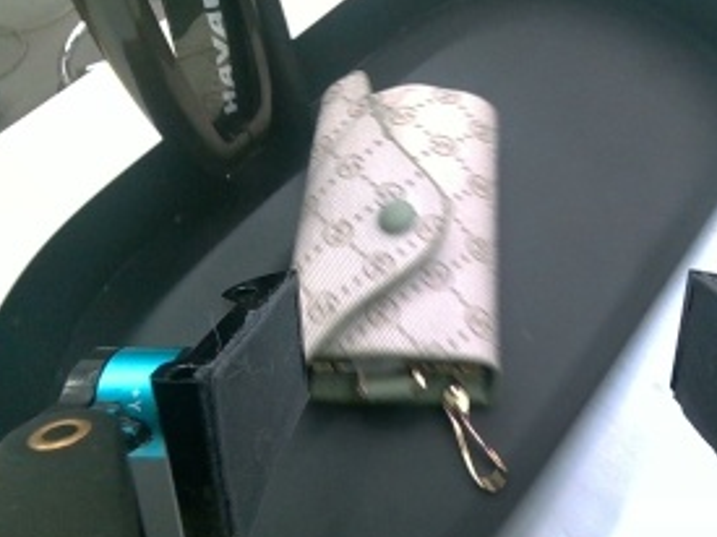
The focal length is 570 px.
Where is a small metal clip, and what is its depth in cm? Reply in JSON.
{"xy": [457, 402], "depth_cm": 16.2}
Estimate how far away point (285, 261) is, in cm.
19.2
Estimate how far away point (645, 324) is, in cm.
17.8
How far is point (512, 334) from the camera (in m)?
0.178
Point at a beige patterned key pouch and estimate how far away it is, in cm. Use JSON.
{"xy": [397, 243], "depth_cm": 15.6}
